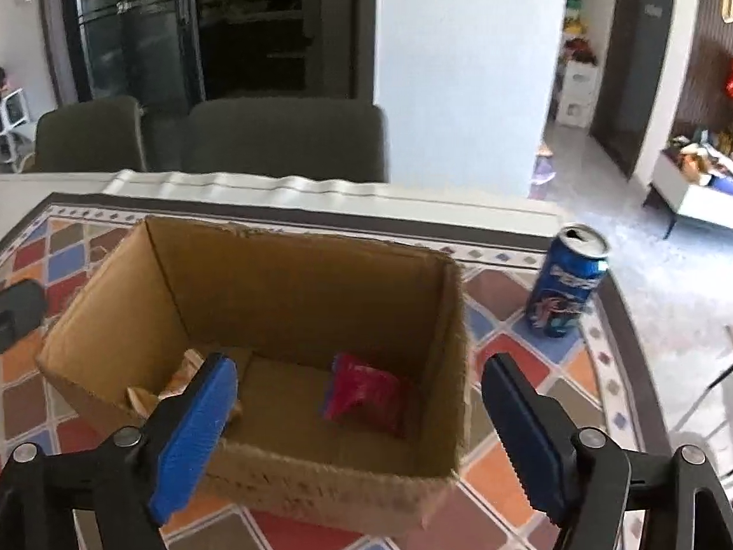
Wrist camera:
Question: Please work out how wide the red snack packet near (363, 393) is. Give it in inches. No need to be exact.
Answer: 2 inches.

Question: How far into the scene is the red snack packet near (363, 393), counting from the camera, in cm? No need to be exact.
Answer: 27 centimeters.

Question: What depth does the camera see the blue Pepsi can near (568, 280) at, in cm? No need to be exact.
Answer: 32 centimeters.

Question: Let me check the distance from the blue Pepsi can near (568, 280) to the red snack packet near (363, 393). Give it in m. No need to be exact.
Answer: 0.21 meters.

